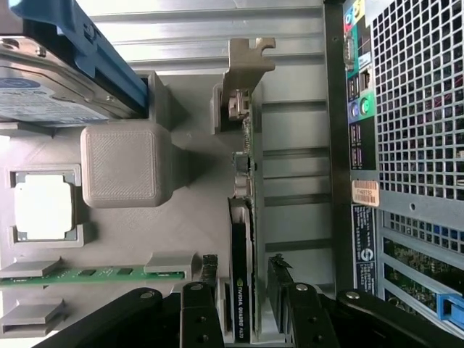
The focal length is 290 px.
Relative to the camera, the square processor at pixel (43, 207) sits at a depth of 0.216 metres.
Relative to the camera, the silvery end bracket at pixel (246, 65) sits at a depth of 0.116 metres.
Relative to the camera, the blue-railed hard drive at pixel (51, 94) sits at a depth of 0.136 metres.
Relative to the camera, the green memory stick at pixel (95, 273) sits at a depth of 0.220 metres.
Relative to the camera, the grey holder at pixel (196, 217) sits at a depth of 0.238 metres.
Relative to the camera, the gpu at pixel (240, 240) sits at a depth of 0.162 metres.
